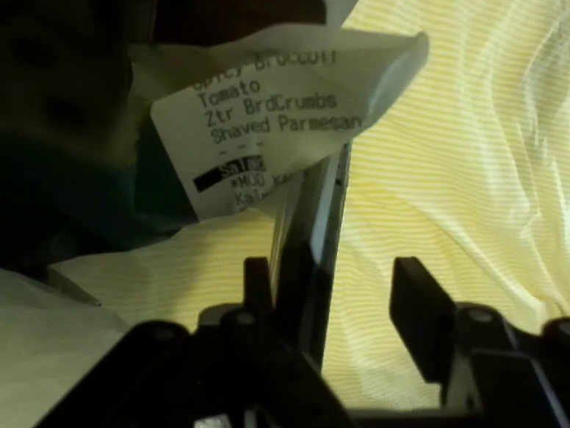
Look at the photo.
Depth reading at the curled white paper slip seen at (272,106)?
14.9 centimetres.
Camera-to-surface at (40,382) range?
14.7 centimetres.
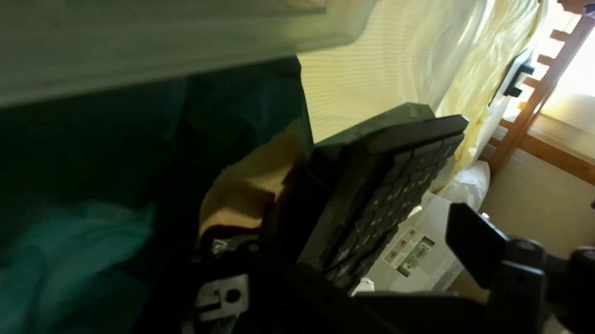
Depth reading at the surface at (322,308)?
8.0 centimetres.
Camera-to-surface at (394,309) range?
8.8 centimetres.
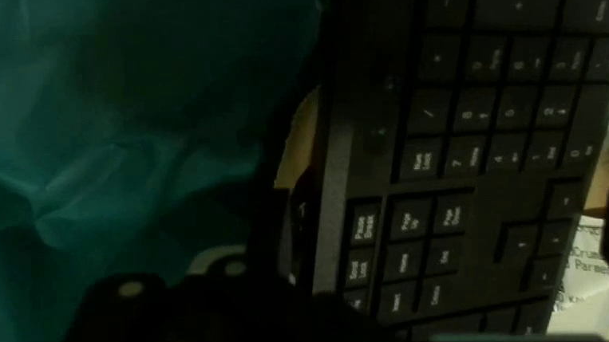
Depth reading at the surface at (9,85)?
19.2 centimetres.
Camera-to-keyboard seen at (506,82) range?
20.6 centimetres.
